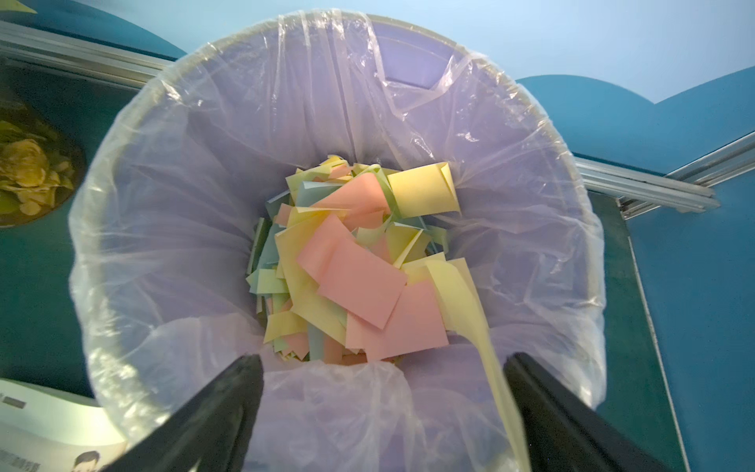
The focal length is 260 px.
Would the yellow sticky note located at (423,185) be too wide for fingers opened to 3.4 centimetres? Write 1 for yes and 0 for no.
1
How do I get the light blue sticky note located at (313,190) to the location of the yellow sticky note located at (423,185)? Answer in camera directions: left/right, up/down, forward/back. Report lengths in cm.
right by 10.5; up by 0.7; forward by 1.9
